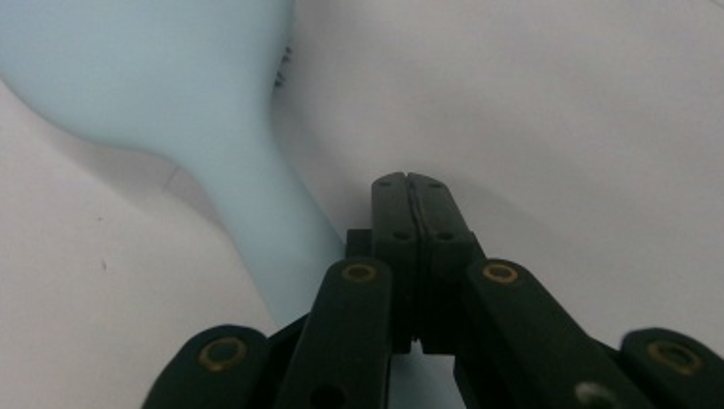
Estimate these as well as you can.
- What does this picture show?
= A black robot gripper with its fingers closed is above a light blue hairbrush-like object lying on a whitish surface.
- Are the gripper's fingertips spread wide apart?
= No, the fingertips are closed together.
- Where along the depth axis is the white table at (x=586, y=114), counting from the camera in centimetres? Digits only.
= 11.9
- Which has the lower depth value, the spot at (x=36, y=42) or the spot at (x=632, y=17)?
= spot at (x=36, y=42)
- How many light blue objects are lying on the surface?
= Just one.
